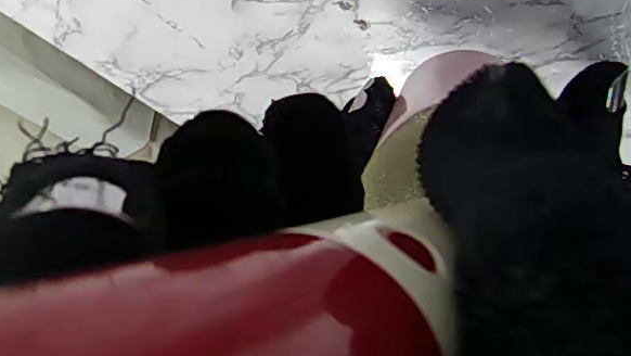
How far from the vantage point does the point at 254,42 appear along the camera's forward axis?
47.6cm

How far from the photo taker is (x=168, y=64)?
529 mm

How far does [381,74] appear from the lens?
499mm

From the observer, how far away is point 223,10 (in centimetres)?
43.3

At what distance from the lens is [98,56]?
53.0 cm

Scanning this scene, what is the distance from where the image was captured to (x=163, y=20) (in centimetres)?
45.6

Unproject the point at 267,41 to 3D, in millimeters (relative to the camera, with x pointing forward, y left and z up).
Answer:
(470, 40, 109)

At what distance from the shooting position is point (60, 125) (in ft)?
2.274

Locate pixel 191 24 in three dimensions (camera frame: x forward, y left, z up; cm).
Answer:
(45.6, 9.9, 12.2)

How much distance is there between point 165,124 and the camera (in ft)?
2.691

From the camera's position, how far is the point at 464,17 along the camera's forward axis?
414 millimetres

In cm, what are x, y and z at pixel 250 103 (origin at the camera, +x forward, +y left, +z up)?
(59.4, 6.6, 7.5)
